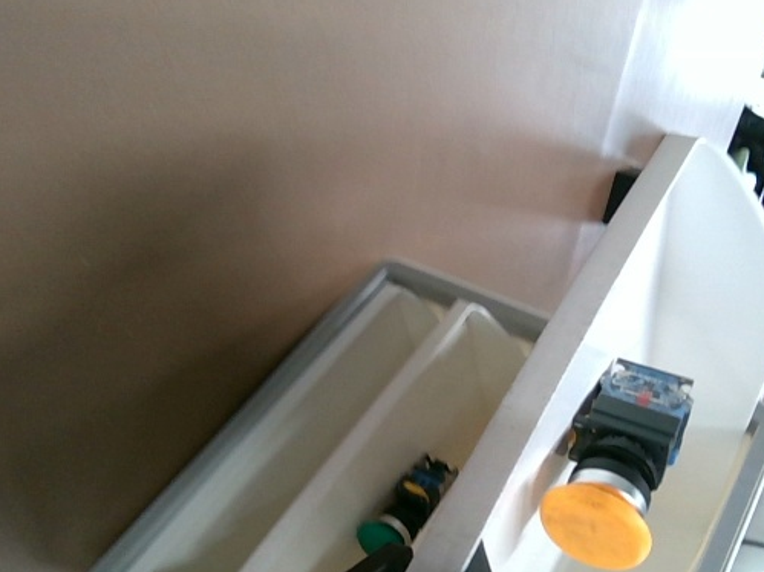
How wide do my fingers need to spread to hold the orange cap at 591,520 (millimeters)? ~36 mm.
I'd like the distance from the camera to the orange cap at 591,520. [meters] ~0.199 m.
